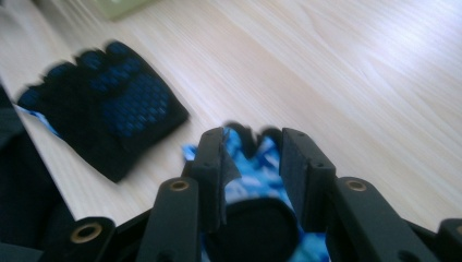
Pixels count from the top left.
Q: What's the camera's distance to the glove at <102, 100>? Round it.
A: 0.17 meters
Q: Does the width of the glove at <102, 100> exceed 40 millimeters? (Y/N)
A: Y
